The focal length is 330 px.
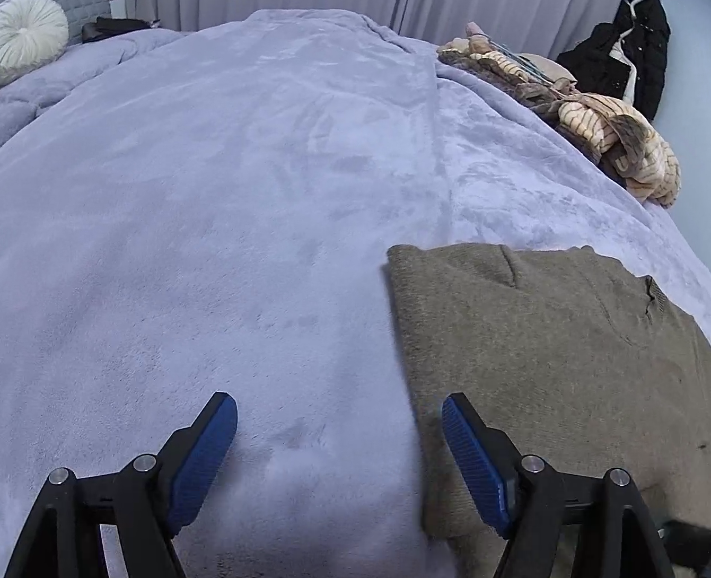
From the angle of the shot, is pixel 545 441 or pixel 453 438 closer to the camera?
pixel 453 438

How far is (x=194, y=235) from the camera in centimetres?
17.8

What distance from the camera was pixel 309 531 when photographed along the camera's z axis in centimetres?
10.0

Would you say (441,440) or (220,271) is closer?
(441,440)

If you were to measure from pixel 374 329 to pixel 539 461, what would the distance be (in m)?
0.117

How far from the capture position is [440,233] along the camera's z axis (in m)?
0.240

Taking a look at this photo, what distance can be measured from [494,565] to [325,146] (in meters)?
0.314

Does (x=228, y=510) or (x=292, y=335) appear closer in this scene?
(x=228, y=510)

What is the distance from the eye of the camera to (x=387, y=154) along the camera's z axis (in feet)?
0.939

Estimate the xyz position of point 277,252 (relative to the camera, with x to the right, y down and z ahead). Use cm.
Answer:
(-4.7, -2.2, 19.1)

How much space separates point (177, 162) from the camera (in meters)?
0.208

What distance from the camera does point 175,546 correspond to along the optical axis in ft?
0.273

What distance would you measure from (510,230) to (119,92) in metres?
0.491

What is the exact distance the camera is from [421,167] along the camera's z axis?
0.284 m

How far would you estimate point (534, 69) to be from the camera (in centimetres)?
72.9

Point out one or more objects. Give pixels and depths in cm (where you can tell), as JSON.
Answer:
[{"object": "brown-grey knit sweater", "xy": [548, 351], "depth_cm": 17.2}, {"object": "round white cushion", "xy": [18, 38]}, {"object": "lilac blanket", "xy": [230, 213], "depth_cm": 19.6}, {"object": "black coat", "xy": [628, 54]}]

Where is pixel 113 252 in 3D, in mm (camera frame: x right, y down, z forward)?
(-141, -24, 153)

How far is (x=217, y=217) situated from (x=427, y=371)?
0.503 feet
